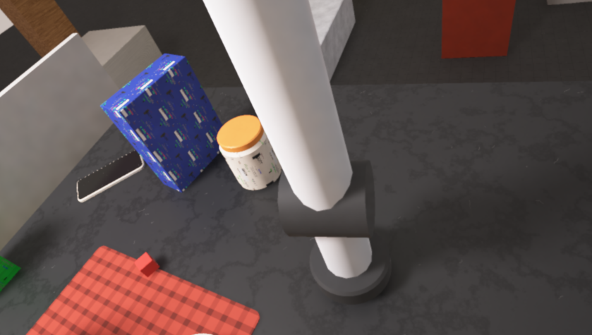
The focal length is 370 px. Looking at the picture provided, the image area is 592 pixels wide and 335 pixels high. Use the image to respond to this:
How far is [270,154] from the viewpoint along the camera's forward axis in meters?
0.656

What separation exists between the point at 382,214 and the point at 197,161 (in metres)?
0.384

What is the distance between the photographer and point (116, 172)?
0.832m

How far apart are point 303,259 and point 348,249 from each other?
0.474ft

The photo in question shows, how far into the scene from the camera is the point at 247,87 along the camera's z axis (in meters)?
0.281

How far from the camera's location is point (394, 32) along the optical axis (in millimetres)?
2115

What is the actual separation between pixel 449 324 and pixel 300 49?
389 mm

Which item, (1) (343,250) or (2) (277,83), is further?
(1) (343,250)

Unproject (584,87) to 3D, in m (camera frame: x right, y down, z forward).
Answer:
(0.504, -0.139, 0.649)

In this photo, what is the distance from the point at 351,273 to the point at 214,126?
430 mm

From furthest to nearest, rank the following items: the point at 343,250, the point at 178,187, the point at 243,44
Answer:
the point at 178,187 > the point at 343,250 > the point at 243,44

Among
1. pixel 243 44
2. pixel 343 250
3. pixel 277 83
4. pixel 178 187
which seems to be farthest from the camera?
pixel 178 187

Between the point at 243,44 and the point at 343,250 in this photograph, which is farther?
the point at 343,250

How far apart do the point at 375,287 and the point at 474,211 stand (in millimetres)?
196

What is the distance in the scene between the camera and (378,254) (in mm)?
505

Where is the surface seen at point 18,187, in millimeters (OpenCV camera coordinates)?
(-672, 50, 902)

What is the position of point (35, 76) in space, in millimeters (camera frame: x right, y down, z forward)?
(-643, -225, 919)

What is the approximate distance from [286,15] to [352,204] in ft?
0.666

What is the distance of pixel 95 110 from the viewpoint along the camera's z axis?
107.5 centimetres

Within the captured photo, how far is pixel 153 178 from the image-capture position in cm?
79.7

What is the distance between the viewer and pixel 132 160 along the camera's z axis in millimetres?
846

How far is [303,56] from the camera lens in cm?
25.5

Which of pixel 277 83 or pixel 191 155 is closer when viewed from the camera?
pixel 277 83
